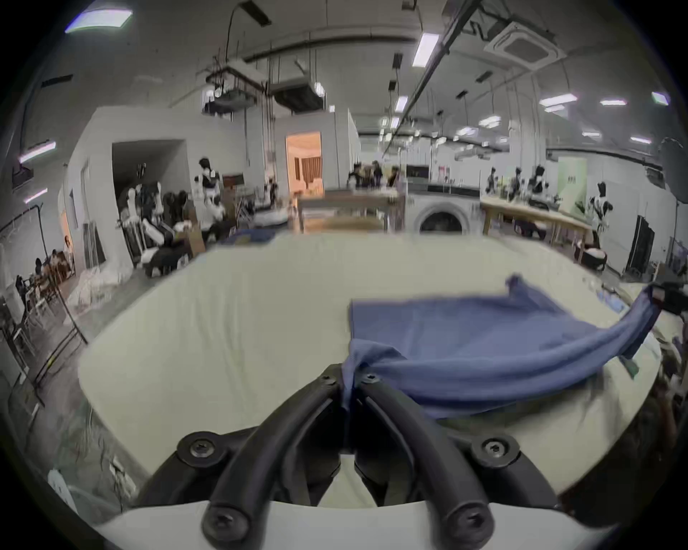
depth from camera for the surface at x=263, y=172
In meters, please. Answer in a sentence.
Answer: Measured from the camera, the surface at x=263, y=172 is 5.10 meters away.
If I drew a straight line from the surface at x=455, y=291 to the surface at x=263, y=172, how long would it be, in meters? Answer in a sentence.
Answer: The estimated distance from the surface at x=263, y=172 to the surface at x=455, y=291 is 6.09 meters.
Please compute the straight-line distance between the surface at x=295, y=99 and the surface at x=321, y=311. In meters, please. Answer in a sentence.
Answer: The surface at x=295, y=99 and the surface at x=321, y=311 sit about 5.81 meters from each other.
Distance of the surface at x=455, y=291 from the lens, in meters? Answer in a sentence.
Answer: From the lens, the surface at x=455, y=291 is about 0.50 meters away.
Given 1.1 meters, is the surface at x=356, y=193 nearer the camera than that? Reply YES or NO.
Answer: NO
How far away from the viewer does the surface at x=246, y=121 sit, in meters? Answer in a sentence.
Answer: From the look of it, the surface at x=246, y=121 is 4.38 meters from the camera.
